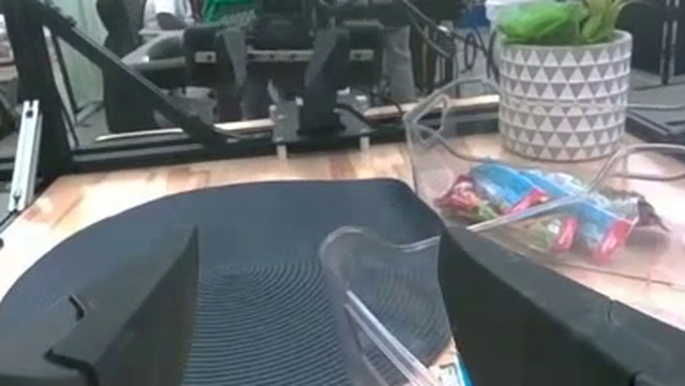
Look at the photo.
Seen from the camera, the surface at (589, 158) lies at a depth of 0.66 m.
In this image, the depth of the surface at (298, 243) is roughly 0.52 m.
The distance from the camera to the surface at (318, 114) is 0.76 m.
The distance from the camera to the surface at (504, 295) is 0.09 m.
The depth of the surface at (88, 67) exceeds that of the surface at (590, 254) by 0.26 m.
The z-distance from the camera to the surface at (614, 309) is 0.08 m.
